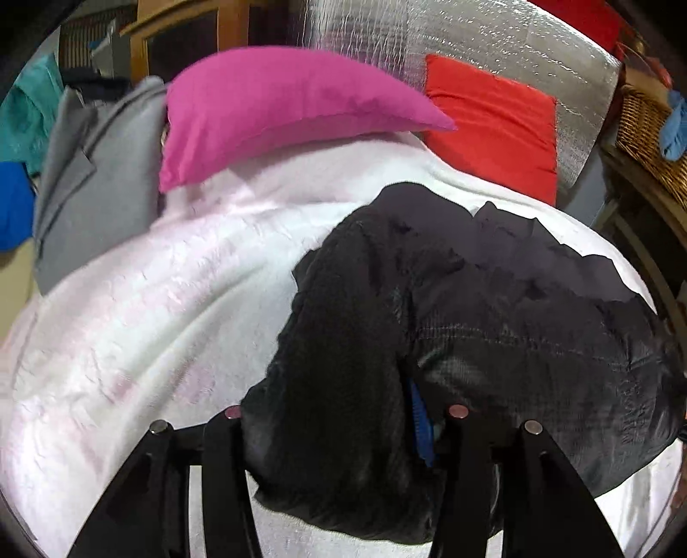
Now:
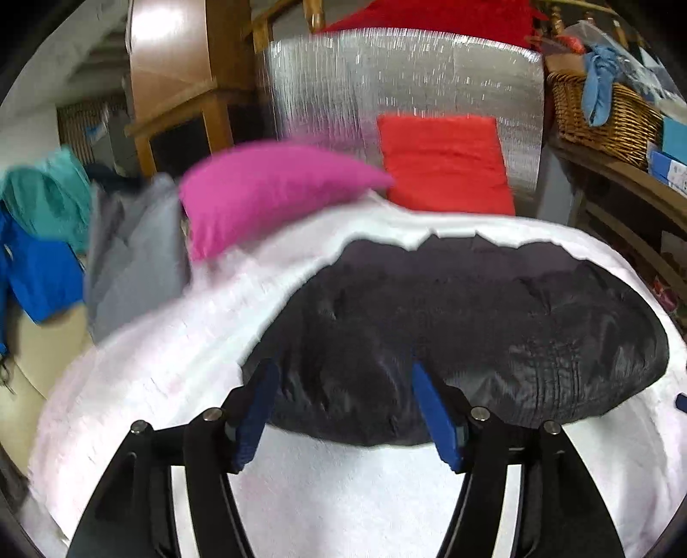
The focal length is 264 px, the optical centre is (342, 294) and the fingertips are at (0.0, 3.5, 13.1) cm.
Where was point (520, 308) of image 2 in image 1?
[607, 352]
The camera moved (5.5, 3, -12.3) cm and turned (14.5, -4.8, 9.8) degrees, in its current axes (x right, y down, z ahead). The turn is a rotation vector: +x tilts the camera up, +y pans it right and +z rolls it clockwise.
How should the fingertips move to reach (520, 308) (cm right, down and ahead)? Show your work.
Match in image 1: (607, 352)
Lens distortion: too large to triangulate
Depth ≈ 26.1 cm
Right of the camera ≈ 21.1 cm
Down from the camera ≈ 1.7 cm
Offset = (right, down, depth) - fingertips = (21.1, 1.7, 26.1) - (0.0, 3.5, 13.1) = (21.1, -1.8, 13.0) cm
If I closed now, would that point be between the fingertips? no
